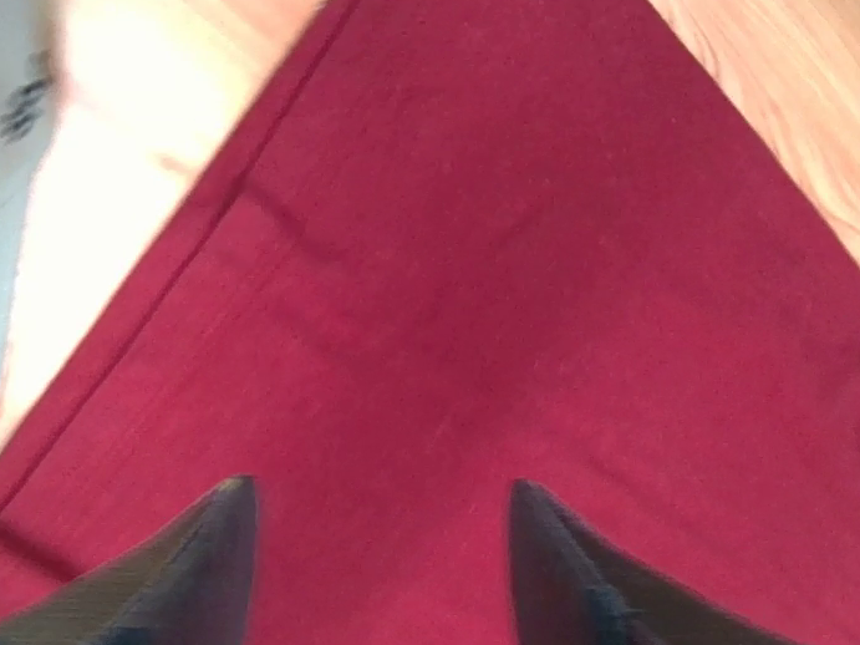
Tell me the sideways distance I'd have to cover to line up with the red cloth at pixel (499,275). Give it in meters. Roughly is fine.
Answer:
0.04 m right
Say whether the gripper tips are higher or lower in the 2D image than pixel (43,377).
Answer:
Lower
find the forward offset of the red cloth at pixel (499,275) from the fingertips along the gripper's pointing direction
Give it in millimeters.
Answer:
About 141 mm
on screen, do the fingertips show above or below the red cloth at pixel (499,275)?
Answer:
Below
